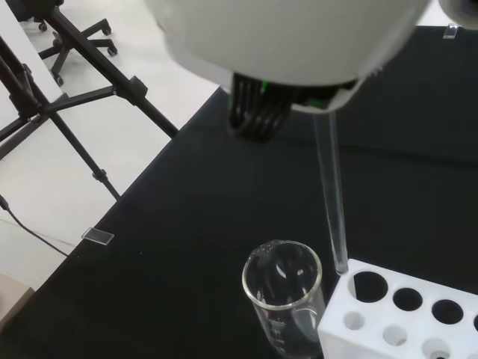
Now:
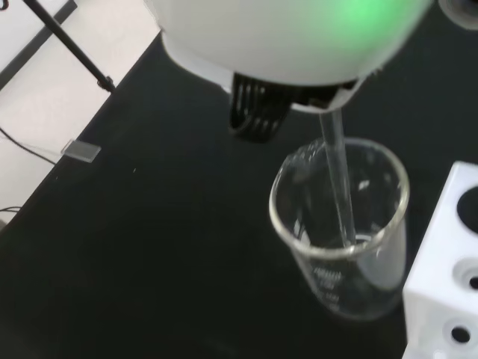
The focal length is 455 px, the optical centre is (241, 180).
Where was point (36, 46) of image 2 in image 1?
[25, 133]
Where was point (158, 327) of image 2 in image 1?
out of view
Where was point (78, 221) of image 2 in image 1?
[96, 290]
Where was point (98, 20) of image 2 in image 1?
[88, 114]
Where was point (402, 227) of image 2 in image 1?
[320, 295]
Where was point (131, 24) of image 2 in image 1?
[118, 120]
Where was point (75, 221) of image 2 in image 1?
[93, 290]
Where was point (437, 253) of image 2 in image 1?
[336, 310]
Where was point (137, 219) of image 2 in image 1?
[142, 290]
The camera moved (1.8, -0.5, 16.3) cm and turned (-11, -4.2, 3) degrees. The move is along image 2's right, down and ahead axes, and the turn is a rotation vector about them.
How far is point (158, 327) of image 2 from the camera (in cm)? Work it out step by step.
Match in image 1: out of view, so can't triangulate
Depth ≈ 32.4 cm
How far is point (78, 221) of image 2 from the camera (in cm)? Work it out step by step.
Match in image 1: (96, 290)
Lens distortion: small
Corrected for the turn = (96, 290) rotated by (11, 4.2, -3) degrees = (139, 206)
Parallax in x = 139 - 78 = 61 px
Pixels from centre = 139 - 241 = -102 px
Depth = (focal length · move right - pixels from centre · move ahead) / parallax = (455 · 1.8 - (-102) · 16.3) / 61 = (819 - (-1662.6)) / 61 = 2481.6 / 61 = 40.7 cm
